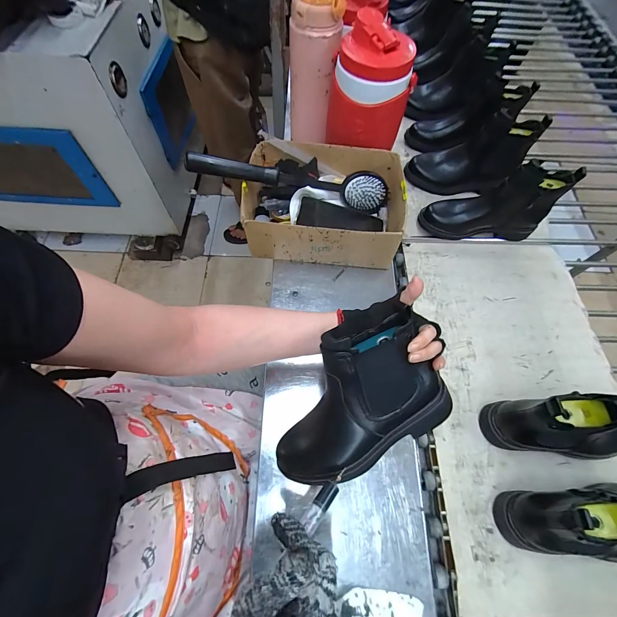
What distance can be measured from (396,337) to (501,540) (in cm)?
35.2

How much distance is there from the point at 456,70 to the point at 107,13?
0.948 meters

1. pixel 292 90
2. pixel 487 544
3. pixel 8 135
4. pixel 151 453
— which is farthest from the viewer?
pixel 8 135

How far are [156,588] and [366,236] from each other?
486mm

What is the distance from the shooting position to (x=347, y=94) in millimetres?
532

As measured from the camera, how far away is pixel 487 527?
0.435 m

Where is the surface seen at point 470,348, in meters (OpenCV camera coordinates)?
(0.290, 0.072, 0.548)

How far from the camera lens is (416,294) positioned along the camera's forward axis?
0.338m

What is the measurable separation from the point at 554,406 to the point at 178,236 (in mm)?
1386

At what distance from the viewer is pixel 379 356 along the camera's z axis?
0.345 meters

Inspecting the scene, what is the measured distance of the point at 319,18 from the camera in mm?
498

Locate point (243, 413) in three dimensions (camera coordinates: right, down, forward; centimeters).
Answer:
(-10.3, 16.6, 48.3)

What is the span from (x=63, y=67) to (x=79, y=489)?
1035 millimetres

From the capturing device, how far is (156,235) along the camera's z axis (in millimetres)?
1337

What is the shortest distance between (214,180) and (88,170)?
2.044ft

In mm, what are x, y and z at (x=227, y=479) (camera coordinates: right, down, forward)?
(-107, 225, 403)

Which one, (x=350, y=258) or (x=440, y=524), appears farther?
(x=350, y=258)

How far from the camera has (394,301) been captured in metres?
0.360

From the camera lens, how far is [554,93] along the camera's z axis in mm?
876

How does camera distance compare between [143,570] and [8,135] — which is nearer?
[143,570]

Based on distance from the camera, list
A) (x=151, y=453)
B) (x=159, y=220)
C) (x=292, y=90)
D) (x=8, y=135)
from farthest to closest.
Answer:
(x=159, y=220) > (x=8, y=135) > (x=292, y=90) > (x=151, y=453)

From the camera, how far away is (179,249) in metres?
1.389

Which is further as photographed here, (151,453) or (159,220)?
(159,220)
